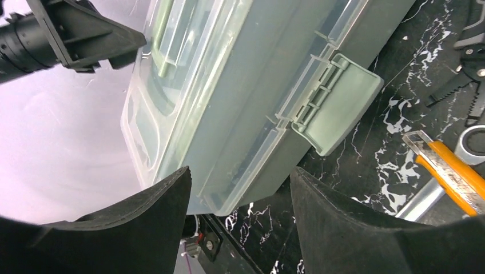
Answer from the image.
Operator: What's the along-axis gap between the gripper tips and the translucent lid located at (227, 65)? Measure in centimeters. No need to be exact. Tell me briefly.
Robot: The translucent lid located at (227, 65) is 10 cm ahead.
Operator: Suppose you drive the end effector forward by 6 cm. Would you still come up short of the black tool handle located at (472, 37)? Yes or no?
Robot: Yes
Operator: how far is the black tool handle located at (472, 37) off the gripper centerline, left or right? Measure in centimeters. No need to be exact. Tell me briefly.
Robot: Looks like 23 cm to the right.
